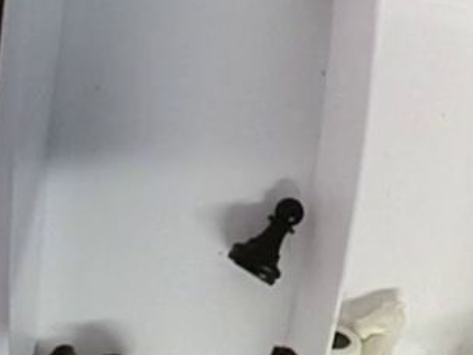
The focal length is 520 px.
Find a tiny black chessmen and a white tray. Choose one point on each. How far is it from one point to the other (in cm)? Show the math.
Tiny black chessmen: at (257, 256), depth: about 13.8 cm
White tray: at (212, 61), depth: about 14.5 cm
Difference in the image plane: about 5.5 cm
Depth difference = 14.5 - 13.8 = 0.7 cm
Distance = sqrt(difference in the image plane^2 + depth difference^2) = sqrt(5.5^2 + 0.7^2) = 5.5 cm
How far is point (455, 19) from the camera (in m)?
0.144
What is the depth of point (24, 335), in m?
0.126
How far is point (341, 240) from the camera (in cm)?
12.1
